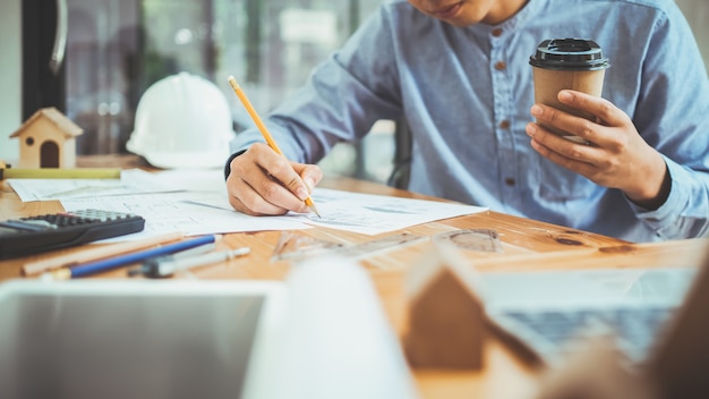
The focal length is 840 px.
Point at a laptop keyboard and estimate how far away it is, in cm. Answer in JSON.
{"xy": [588, 325], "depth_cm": 57.1}
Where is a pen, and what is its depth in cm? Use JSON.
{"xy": [128, 259], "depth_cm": 77.7}
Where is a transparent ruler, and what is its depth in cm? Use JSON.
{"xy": [322, 247], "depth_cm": 87.1}
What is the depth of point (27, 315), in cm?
64.6
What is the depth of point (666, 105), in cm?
128.3
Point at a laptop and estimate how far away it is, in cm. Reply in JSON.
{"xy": [594, 308], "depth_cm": 60.0}
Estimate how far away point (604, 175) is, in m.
1.06
